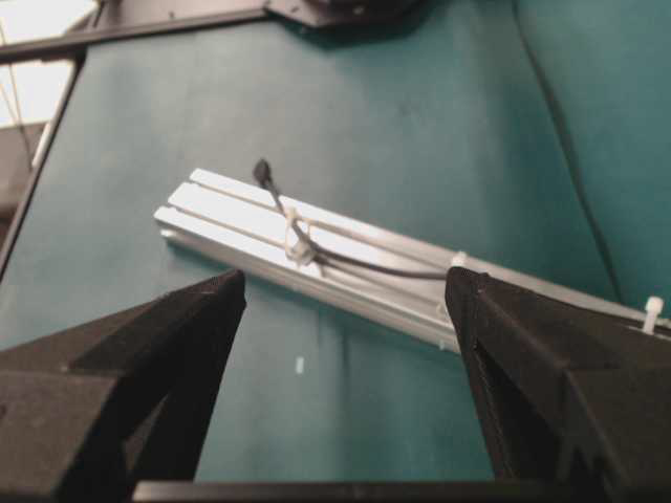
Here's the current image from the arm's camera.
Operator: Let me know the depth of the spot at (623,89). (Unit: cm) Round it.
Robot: 61 centimeters
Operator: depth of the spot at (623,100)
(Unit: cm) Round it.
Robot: 60 centimeters
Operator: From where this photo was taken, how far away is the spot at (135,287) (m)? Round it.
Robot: 0.54 meters
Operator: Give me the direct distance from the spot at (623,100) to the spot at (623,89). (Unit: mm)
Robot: 14 millimeters
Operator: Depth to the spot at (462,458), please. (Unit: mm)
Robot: 412 millimeters
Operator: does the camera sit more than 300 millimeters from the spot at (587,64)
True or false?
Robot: true
